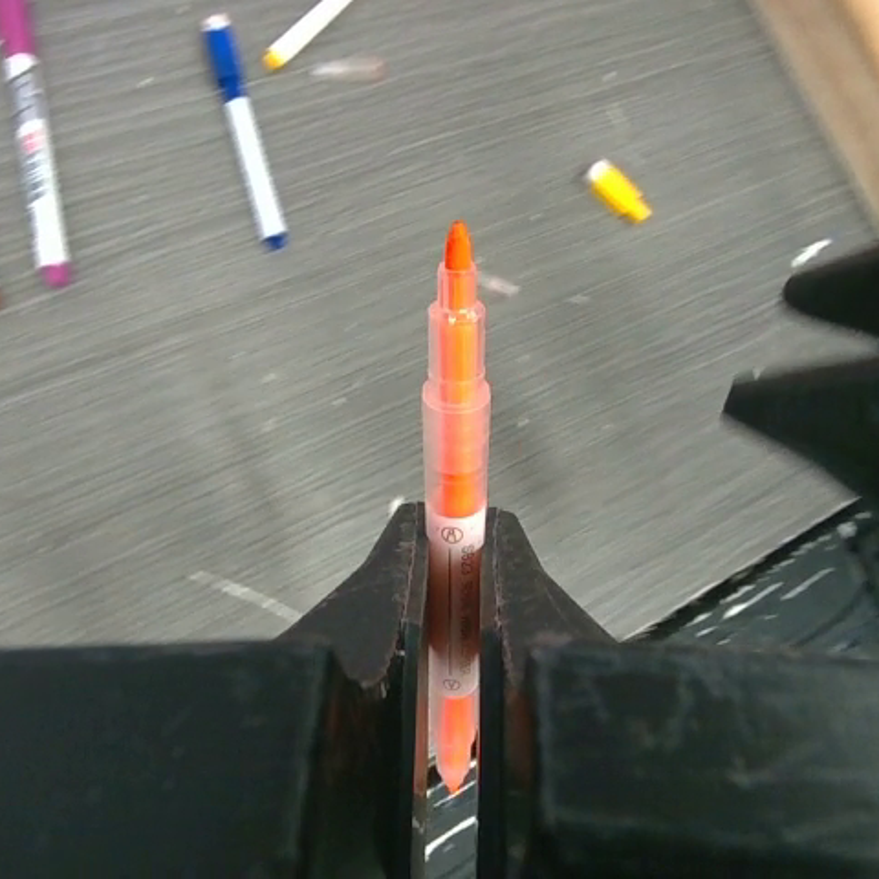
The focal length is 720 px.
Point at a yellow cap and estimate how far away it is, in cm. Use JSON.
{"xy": [608, 182], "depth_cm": 39.2}
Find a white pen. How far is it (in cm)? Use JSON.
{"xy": [217, 28], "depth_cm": 32.9}
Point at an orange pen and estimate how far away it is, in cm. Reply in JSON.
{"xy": [456, 394], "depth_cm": 10.2}
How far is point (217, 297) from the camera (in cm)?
32.9
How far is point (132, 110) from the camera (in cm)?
32.5
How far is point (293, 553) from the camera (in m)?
0.33
